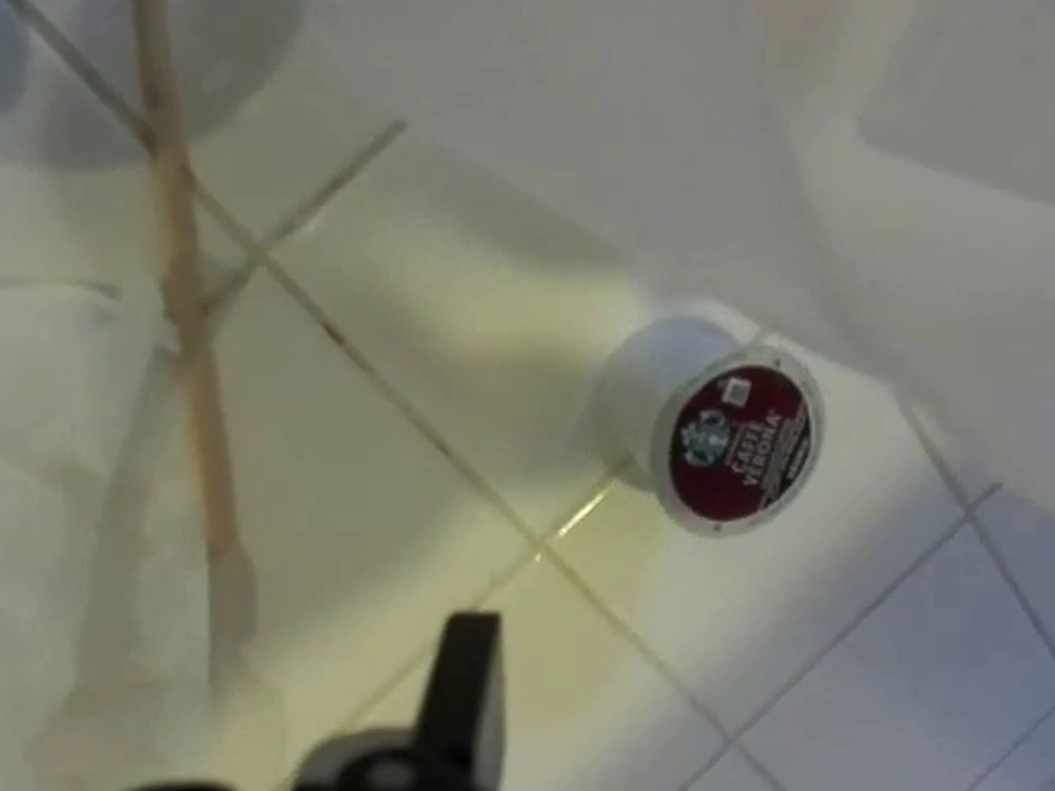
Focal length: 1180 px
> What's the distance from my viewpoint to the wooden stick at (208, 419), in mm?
About 279 mm
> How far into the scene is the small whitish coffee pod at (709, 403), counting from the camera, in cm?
About 28.5 cm
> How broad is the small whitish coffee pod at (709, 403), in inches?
About 1.9 in
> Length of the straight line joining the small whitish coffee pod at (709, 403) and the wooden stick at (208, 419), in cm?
About 11.9 cm
